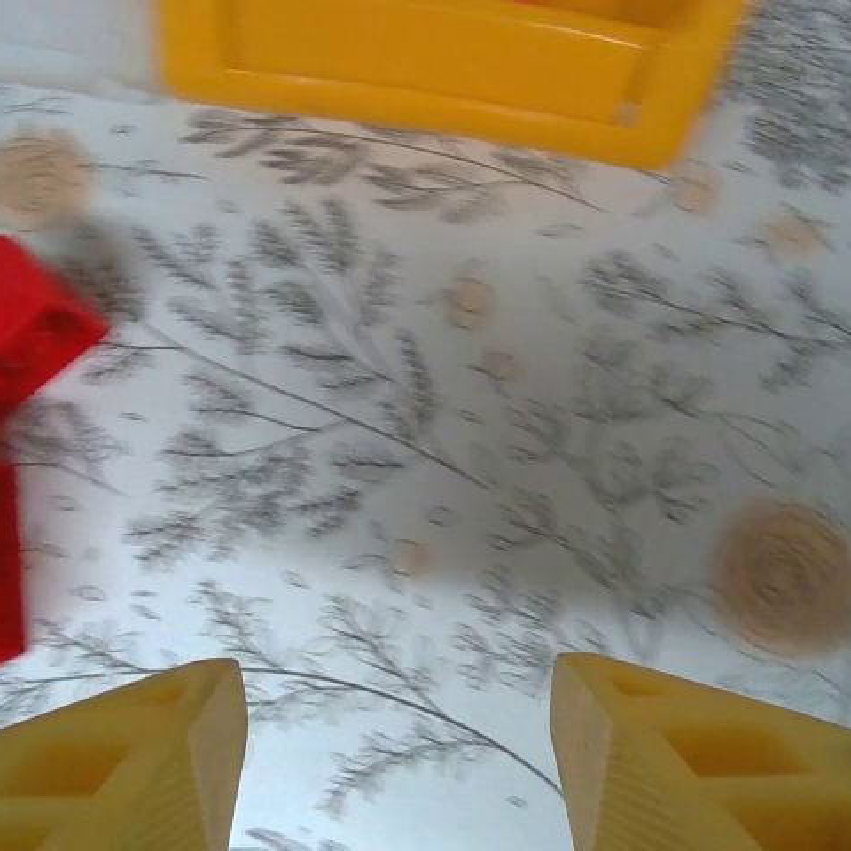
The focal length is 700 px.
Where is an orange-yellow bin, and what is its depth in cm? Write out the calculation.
Position in the image: (440, 73)
Endpoints: (167, 85), (713, 85)
Size in pixels = 713 - 167 = 546 px
Physical size ≈ 12.0 cm
Depth = focal length * physical size / size in pixels = 700 * 12.0 / 546 = 15.4 cm
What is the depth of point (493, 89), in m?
0.152
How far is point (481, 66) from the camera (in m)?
0.150
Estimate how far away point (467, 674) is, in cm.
17.1
